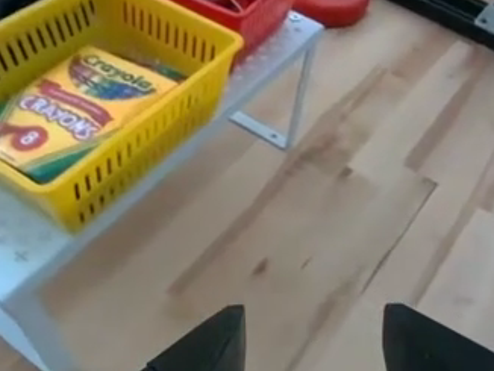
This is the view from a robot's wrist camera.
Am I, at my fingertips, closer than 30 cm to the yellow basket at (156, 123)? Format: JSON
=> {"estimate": true}
